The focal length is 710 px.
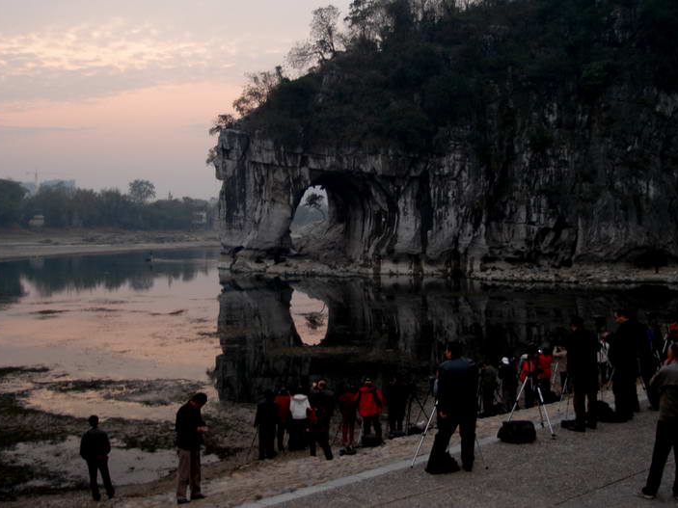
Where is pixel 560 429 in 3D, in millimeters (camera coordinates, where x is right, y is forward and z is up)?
(3629, 11927, -2883)

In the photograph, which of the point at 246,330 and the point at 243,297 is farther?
the point at 243,297

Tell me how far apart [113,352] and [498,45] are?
52.8 meters

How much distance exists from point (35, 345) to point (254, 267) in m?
41.4

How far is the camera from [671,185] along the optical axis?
60009 millimetres

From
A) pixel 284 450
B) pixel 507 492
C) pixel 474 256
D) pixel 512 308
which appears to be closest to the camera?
pixel 507 492

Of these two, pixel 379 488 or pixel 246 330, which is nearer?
pixel 379 488

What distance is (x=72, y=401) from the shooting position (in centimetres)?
2052

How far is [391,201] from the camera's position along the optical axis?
70.2 meters

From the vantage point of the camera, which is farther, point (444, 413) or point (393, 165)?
point (393, 165)

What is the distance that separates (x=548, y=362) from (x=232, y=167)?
60552mm

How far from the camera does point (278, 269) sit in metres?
69.5

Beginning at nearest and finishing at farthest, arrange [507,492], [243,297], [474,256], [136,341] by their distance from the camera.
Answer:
1. [507,492]
2. [136,341]
3. [243,297]
4. [474,256]

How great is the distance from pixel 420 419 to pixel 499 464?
7665 mm

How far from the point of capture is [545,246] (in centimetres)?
6320

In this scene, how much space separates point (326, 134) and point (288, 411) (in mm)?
55524

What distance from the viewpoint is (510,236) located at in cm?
6428

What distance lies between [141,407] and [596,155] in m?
51.6

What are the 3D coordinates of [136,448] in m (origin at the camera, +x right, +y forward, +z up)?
(-4.67, 16.04, -4.50)

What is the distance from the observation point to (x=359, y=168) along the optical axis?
221 feet

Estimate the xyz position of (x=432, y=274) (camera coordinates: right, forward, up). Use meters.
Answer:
(8.53, 65.71, -1.86)

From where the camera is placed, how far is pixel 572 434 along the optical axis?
11572 mm

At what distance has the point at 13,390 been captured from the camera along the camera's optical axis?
71.4 feet
